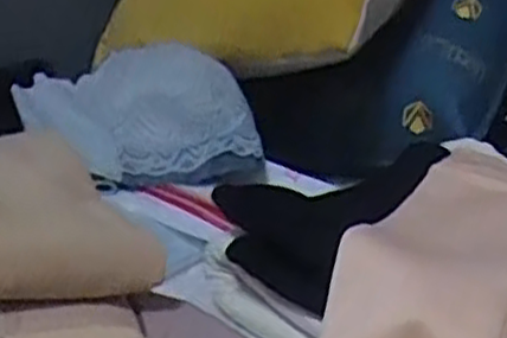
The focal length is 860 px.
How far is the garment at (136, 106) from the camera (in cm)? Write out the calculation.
Edges: (25, 129), (247, 102)
Real size ~ 19.2 cm
Size in pixels = sqrt((247 - 25)**2 + (129 - 102)**2) = 224 px
Depth = focal length * real size / size in pixels = 860 * 19.2 / 224 = 73.7 cm
